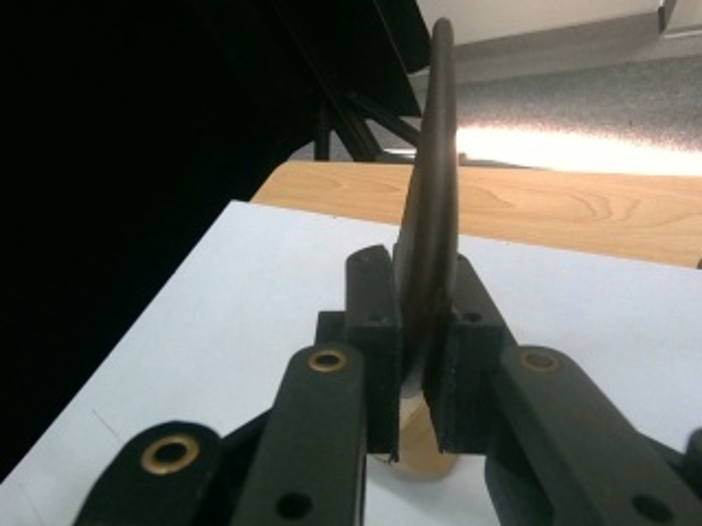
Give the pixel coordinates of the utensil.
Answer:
[437, 132]

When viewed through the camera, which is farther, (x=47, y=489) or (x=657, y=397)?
(x=47, y=489)

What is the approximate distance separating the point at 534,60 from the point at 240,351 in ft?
5.233

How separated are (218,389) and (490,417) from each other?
402mm

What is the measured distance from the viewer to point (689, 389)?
25.7 cm

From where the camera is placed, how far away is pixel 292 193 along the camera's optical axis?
624 millimetres

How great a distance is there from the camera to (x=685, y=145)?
3.720ft

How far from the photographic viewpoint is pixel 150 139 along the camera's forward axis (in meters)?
1.196

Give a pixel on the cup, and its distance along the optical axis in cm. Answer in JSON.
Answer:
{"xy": [420, 454], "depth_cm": 26.4}

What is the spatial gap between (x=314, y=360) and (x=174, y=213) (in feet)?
4.246

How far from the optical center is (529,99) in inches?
59.78

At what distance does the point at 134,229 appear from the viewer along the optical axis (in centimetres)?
120.0

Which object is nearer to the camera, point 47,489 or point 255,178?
point 47,489

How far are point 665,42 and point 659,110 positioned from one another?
305 millimetres

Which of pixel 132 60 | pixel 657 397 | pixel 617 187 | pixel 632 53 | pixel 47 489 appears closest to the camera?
pixel 657 397

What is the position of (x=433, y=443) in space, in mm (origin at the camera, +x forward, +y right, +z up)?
(262, 45, -100)

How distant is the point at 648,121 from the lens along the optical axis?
1.233 m

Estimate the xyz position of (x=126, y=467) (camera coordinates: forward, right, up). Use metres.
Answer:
(0.053, -0.025, -0.023)

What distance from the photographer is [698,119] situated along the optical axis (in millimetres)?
1161
